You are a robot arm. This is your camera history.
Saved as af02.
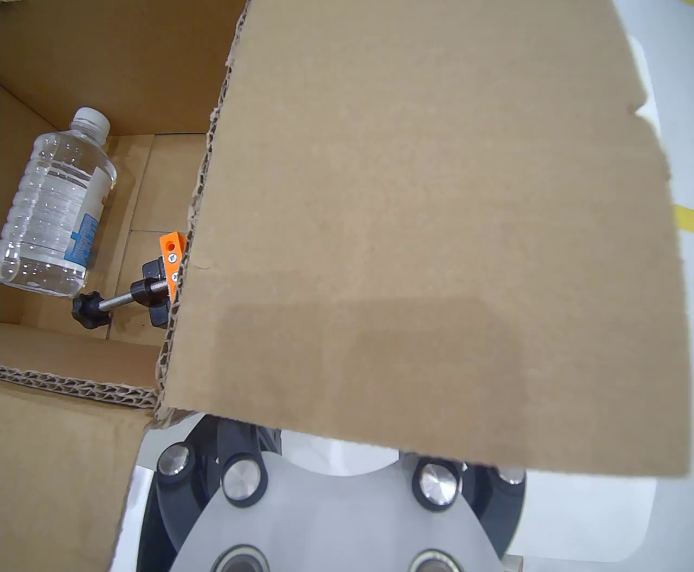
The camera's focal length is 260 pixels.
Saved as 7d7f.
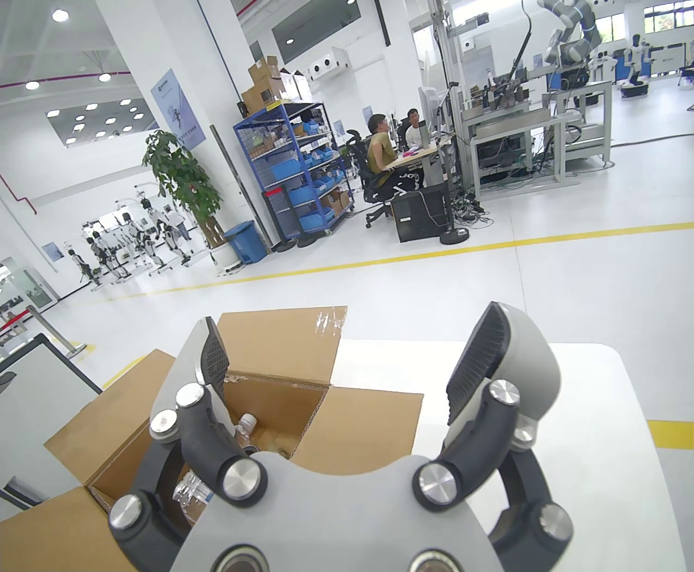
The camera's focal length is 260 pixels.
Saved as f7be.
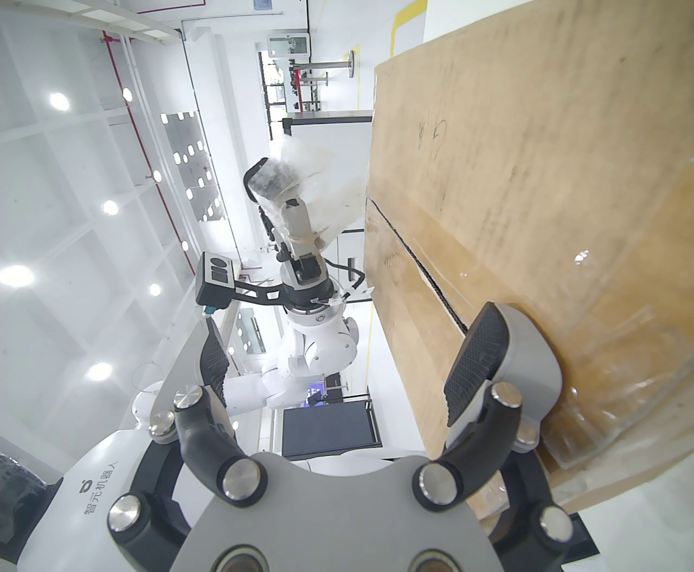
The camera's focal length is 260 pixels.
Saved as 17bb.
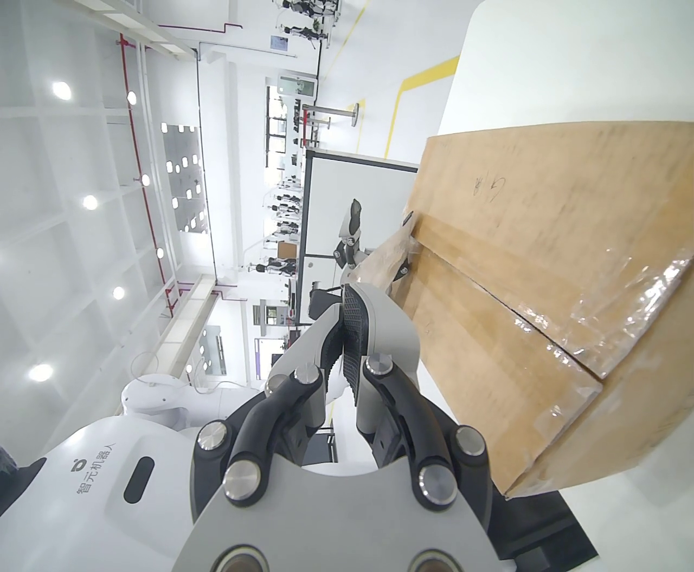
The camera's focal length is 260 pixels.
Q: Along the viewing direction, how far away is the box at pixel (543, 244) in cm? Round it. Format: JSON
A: {"result_cm": 17}
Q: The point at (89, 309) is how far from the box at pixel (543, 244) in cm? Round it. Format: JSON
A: {"result_cm": 556}
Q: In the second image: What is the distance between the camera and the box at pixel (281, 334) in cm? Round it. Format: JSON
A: {"result_cm": 42}
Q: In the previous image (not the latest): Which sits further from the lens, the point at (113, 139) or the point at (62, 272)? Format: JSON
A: {"result": "point at (113, 139)"}
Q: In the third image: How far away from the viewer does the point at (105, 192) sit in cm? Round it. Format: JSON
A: {"result_cm": 398}
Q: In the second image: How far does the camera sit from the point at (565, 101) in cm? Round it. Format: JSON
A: {"result_cm": 251}
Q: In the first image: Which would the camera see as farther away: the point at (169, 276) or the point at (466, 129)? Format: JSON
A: {"result": "point at (169, 276)"}
